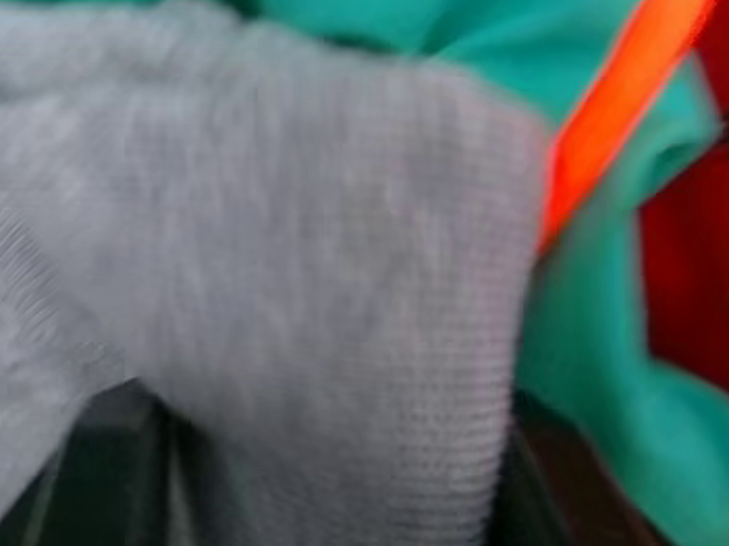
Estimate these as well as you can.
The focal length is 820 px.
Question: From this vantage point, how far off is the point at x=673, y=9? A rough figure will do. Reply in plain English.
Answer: From the viewpoint of this photo, the point at x=673, y=9 is 8 cm away.

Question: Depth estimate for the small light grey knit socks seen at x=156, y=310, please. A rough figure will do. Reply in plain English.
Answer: The small light grey knit socks seen at x=156, y=310 sits 8 cm from the camera.

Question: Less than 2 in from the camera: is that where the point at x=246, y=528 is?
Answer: No

